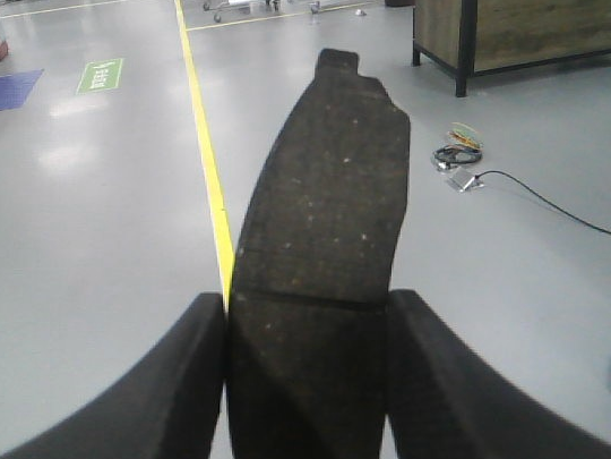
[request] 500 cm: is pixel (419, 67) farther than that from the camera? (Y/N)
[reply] N
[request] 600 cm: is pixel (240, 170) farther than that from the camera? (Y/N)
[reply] N
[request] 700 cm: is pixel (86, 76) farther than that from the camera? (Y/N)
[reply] N
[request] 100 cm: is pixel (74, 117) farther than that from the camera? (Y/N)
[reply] Y
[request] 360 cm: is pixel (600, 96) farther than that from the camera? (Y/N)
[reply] N
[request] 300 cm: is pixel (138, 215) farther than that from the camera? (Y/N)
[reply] N
